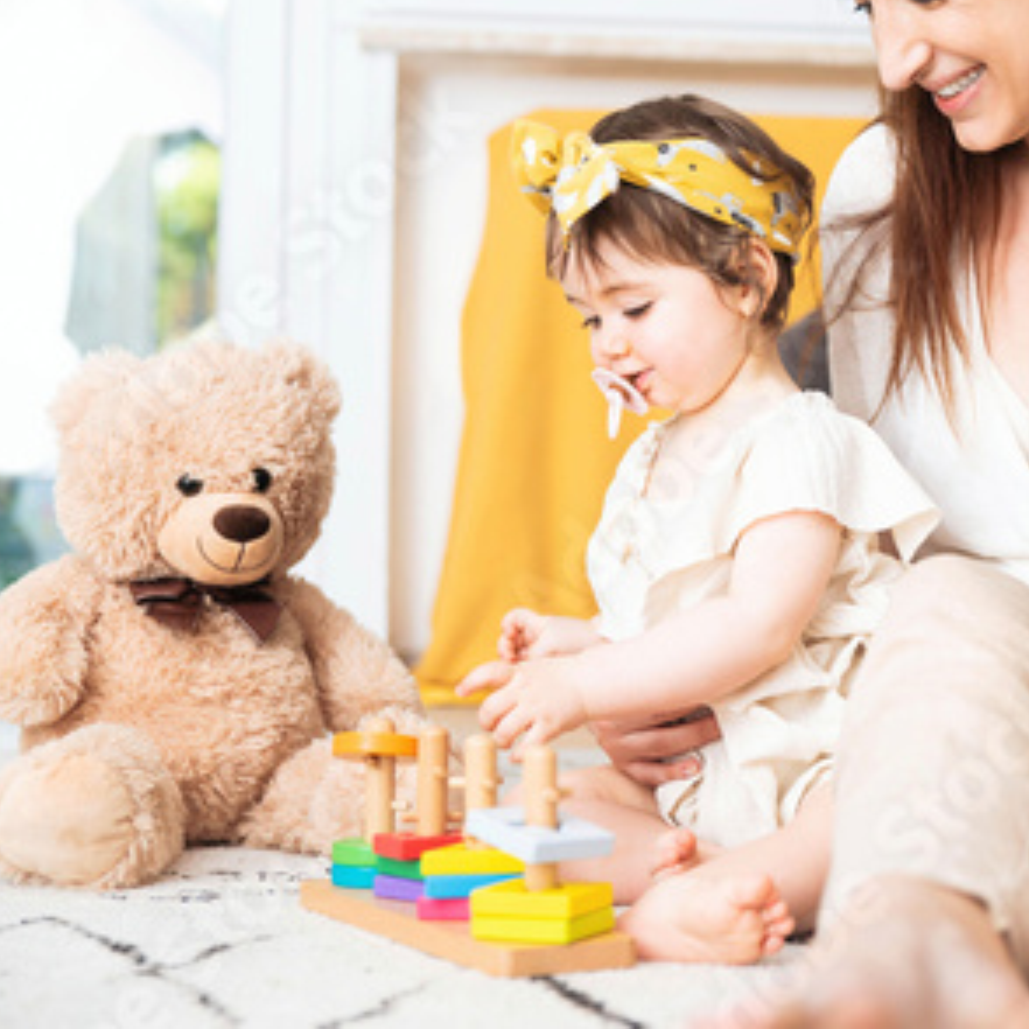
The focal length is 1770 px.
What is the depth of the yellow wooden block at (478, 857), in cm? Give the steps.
Edge pixels: (420, 865), (523, 864)
Physical size ~ 5.7 cm
Size in pixels = sqrt((523 - 420)**2 + (865 - 864)**2) = 103 px
Depth = focal length * physical size / size in pixels = 1770 * 5.7 / 103 = 98.0 cm
